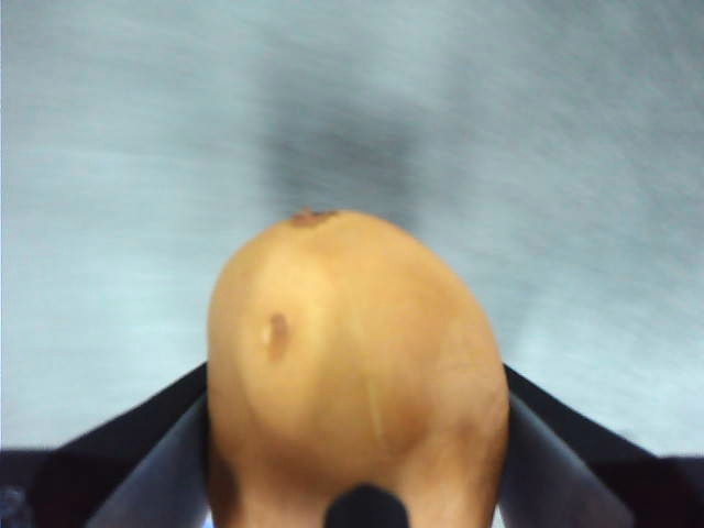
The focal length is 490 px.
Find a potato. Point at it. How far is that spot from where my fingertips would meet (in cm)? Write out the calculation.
Where the fingertips would meet: at (360, 358), depth ~ 13.4 cm
Potato: at (359, 374), depth ~ 7.3 cm
Ahead = object depth - fingertip depth = 7.3 - 13.4 = -6.1 cm
Right of the fingertips ~ 0.0 cm
Down from the fingertips ~ -0.9 cm
Straight-line distance = sqrt(ahead**2 + right**2 + down**2) = sqrt((-6.1)**2 + 0.0**2 + (-0.9)**2) = 6.2 cm
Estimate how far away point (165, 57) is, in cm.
13.8
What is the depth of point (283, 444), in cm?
7.4
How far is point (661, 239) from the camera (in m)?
0.147
